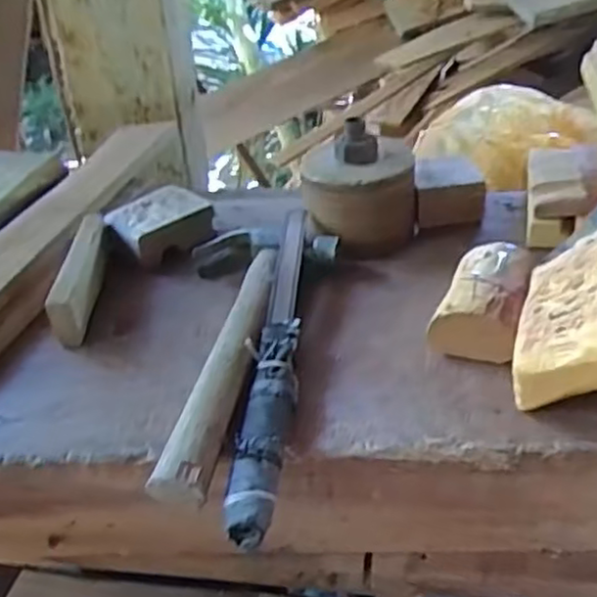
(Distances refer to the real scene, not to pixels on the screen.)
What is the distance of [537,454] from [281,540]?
0.182 metres

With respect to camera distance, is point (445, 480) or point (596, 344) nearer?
point (596, 344)

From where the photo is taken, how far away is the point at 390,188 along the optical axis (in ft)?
1.958

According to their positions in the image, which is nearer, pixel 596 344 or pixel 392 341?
pixel 596 344

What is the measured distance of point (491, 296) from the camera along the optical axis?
46.9 centimetres

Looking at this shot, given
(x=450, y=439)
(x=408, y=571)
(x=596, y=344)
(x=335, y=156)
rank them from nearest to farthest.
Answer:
(x=596, y=344)
(x=450, y=439)
(x=408, y=571)
(x=335, y=156)

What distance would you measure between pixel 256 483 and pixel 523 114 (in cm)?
62.1

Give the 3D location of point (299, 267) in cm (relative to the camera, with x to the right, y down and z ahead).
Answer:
(0.1, -2.4, 54.8)

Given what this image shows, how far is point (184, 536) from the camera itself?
48.7 cm

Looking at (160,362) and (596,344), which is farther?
(160,362)

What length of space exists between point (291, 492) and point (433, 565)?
116 millimetres

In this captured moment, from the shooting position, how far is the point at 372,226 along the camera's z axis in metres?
0.599

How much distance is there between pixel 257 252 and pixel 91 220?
5.79 inches

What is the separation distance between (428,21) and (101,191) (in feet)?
5.839

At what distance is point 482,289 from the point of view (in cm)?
47.2

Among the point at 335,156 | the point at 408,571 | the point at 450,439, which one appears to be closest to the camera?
the point at 450,439

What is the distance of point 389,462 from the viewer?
0.422 metres

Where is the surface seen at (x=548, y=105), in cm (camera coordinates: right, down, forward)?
(30.0, -23.2, 83.5)

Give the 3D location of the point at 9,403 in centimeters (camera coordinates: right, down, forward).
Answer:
(-20.2, 7.3, 48.3)

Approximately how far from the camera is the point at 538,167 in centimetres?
63.2

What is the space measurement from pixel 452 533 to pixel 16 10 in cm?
93.7

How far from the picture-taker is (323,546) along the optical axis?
0.474 m

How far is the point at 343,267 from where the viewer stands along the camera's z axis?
1.935 ft
